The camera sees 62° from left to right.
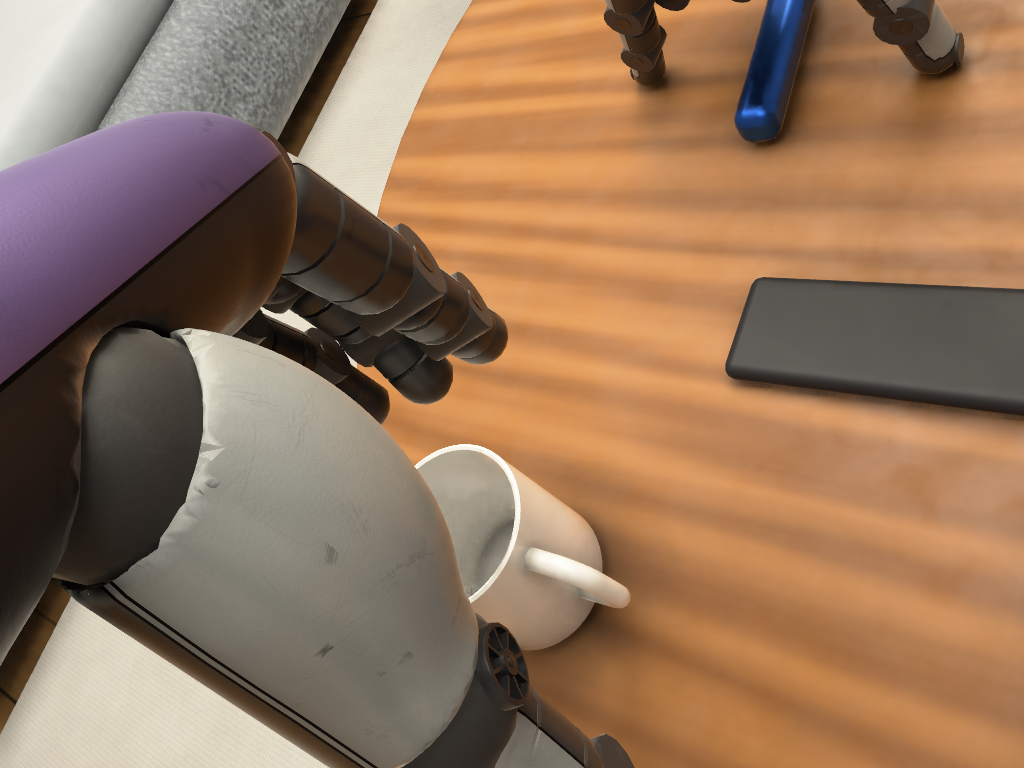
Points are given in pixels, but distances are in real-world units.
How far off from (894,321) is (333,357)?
0.285m

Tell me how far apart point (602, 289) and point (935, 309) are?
21.1 centimetres

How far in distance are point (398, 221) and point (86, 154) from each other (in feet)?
1.950

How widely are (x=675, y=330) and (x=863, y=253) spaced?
0.376ft

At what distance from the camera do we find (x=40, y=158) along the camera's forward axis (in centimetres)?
14.4

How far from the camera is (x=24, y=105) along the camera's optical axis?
143.2cm

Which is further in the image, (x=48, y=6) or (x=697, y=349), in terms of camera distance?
(x=48, y=6)

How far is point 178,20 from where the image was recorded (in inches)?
60.77

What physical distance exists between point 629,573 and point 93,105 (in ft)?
4.553

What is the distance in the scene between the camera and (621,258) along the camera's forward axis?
57.8 cm

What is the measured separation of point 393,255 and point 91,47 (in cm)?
148.0

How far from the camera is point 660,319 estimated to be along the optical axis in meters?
0.538

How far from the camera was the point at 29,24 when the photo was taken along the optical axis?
1.634 meters

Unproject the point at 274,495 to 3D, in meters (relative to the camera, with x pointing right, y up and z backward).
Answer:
(-0.035, -0.016, -0.126)

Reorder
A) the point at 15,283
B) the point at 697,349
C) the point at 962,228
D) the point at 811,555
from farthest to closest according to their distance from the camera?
the point at 697,349
the point at 962,228
the point at 811,555
the point at 15,283

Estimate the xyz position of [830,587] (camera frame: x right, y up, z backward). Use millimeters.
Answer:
(153, -98, -413)

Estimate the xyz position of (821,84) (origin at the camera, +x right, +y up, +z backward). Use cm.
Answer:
(19.8, 19.2, -55.0)

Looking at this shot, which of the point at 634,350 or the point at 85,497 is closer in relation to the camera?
the point at 85,497

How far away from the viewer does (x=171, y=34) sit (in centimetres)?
153.6

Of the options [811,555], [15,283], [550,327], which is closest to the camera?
[15,283]

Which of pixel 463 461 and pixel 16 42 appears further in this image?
pixel 16 42

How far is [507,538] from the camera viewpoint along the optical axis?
52.0cm

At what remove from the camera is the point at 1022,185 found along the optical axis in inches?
17.67
